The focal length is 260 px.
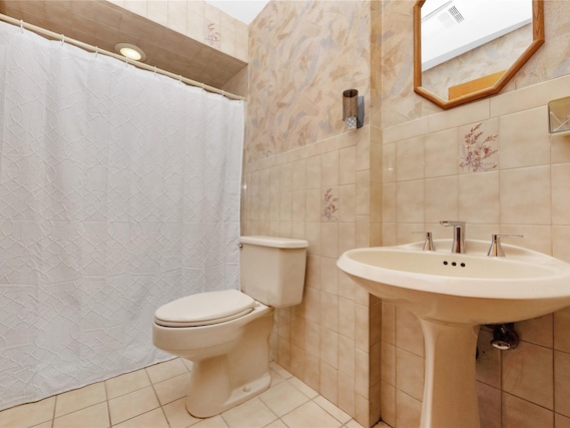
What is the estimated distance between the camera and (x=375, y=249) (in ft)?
2.88

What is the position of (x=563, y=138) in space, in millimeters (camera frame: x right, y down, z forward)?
(753, -203, 720)

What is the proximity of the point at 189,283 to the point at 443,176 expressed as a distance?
1409 millimetres

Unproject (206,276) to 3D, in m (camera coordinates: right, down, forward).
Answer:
(-0.49, 0.39, 1.62)

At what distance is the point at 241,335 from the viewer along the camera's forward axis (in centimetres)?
115

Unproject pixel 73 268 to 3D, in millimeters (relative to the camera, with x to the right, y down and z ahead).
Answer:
(-1006, 257, 1232)

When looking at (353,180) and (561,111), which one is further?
(353,180)

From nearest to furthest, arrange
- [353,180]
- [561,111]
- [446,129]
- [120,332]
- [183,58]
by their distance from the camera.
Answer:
[561,111]
[446,129]
[353,180]
[120,332]
[183,58]

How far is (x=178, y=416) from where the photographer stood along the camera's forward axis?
3.58 feet

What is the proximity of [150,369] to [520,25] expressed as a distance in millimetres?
2103

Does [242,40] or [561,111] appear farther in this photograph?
[242,40]

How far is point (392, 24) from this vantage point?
1092 millimetres

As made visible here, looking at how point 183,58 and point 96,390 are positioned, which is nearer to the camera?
point 96,390

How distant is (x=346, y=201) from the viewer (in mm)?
1142

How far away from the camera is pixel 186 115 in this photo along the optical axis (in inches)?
60.5

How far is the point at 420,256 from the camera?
851mm

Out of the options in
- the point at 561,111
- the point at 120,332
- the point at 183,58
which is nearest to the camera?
the point at 561,111

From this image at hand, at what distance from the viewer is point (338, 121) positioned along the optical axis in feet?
3.93

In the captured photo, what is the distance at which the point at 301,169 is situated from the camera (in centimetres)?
137

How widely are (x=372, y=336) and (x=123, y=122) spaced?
1559 mm

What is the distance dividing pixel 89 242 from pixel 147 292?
0.39 metres

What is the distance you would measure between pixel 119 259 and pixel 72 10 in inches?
53.0

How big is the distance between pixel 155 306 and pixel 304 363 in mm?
868
